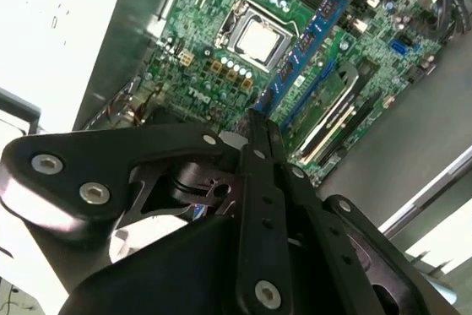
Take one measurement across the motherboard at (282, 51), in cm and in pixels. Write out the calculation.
Actual size ≈ 25.4 cm
Opposite edges: (167, 17), (405, 87)
Apparent size = √((405 - 167)² + (87 - 17)²) = 248 px
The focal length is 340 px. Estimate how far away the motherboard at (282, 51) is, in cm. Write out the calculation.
Distance = focal length · actual size / apparent size = 340 · 25.4 / 248 = 34.8 cm
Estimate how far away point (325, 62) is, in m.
0.339
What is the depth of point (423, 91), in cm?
31.9
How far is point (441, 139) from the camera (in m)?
0.261
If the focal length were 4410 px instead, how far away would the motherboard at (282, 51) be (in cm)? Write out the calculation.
Distance = focal length · actual size / apparent size = 4410 · 25.4 / 248 = 451.7 cm
